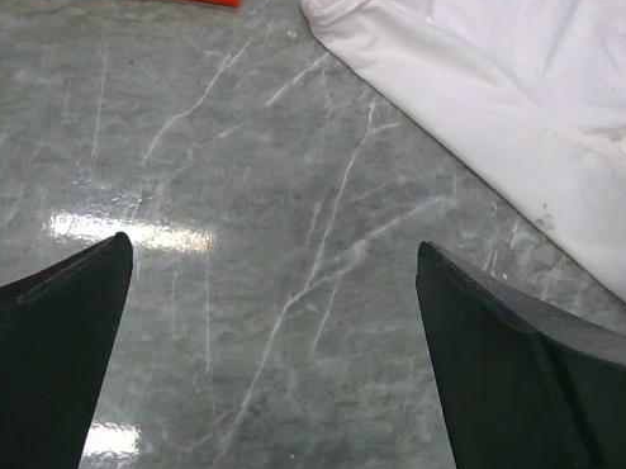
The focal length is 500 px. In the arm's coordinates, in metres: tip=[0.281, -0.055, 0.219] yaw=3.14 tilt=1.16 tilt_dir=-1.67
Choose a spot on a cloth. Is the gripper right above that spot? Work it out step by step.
Cloth: pixel (492, 23)
Going straight down, the gripper lands at: (222, 294)
Gap right in the picture ≈ 0.227 m
Gap up in the picture ≈ 0.241 m
Picture right, in the arm's axes = (cos(yaw), sin(yaw)) = (cos(3.14), sin(3.14)) = (-1.000, 0.002)
Picture up, in the arm's axes = (-sin(yaw), cos(yaw)) = (-0.002, -1.000)
Move = gap right · picture right + gap up · picture up = 0.227 · (-1.000, 0.002) + 0.241 · (-0.002, -1.000) = (-0.227, -0.241) m
Goal = tip + move = (0.281, -0.055) + (-0.227, -0.241) = (0.054, -0.296) m
Distance to move = √((-0.227)² + (-0.241)²) = 0.331 m
Lined up (within 0.02 m)? 0.331 ≥ 0.02, so no
